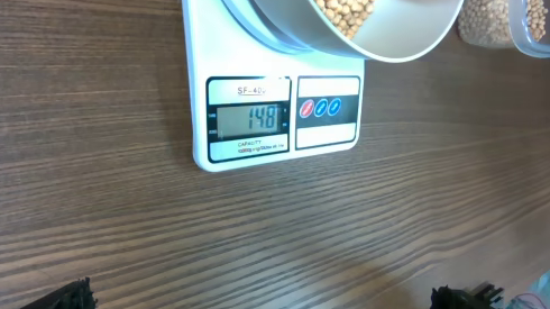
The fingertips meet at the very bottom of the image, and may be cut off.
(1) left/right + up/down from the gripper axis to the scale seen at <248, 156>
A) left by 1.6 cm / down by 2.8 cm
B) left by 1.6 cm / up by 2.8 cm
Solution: A
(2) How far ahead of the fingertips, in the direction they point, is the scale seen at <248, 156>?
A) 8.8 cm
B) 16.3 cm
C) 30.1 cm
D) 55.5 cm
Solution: B
